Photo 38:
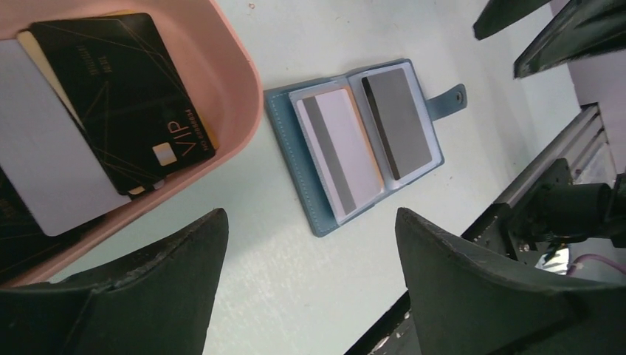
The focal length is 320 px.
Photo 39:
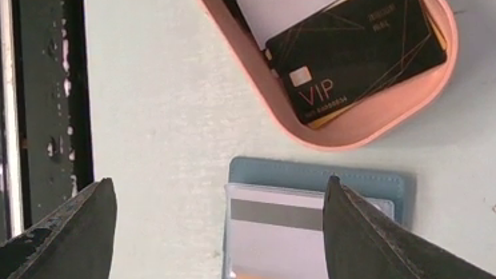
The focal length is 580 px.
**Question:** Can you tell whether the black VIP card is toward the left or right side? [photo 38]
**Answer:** Left

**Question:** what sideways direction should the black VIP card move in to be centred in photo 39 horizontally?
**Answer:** Left

